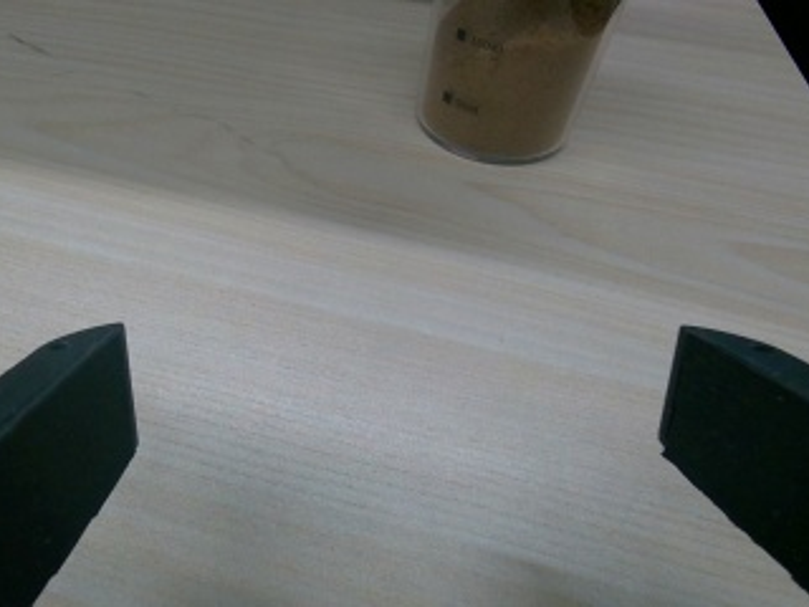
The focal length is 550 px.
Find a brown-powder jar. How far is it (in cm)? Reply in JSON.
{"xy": [506, 77], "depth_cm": 18.6}
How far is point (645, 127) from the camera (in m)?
0.232
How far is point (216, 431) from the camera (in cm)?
12.9
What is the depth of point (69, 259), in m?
0.162
